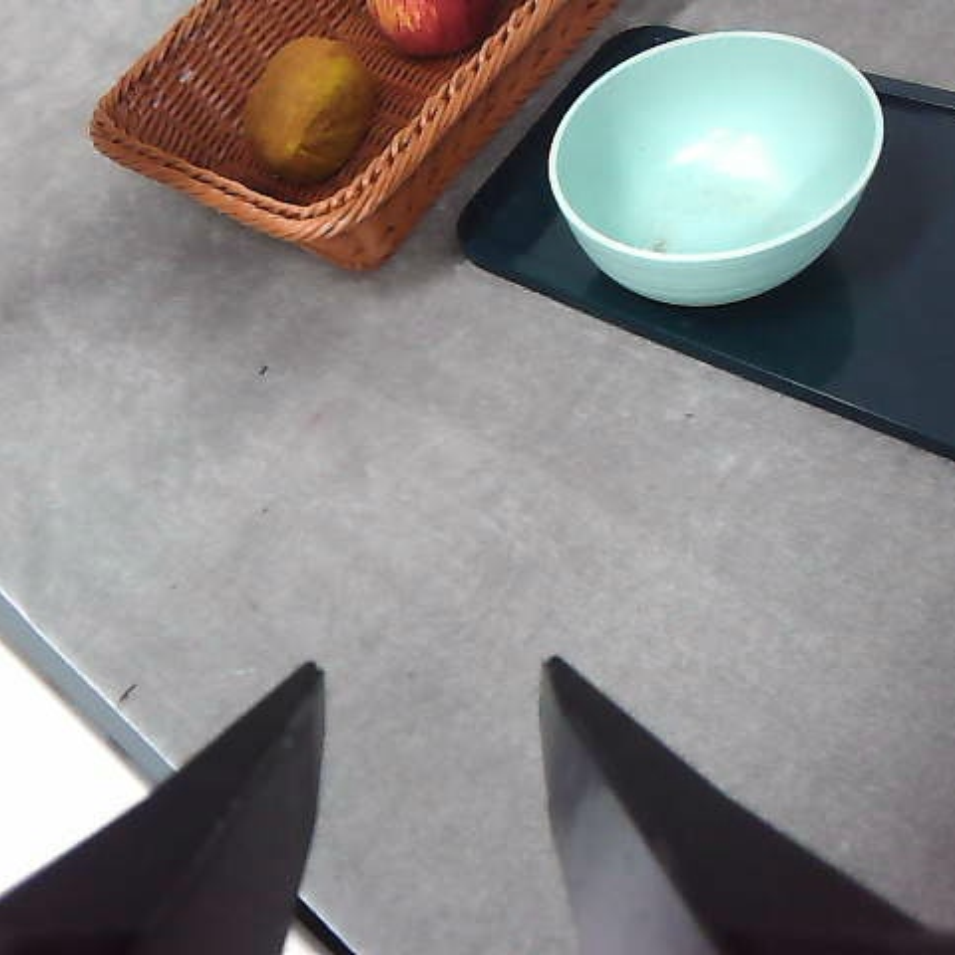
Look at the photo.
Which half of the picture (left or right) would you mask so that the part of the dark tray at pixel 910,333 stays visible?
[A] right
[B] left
B
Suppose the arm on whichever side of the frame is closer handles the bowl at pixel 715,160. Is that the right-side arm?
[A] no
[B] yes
B
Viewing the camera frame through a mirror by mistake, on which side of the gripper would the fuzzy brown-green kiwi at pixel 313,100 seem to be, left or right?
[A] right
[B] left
A
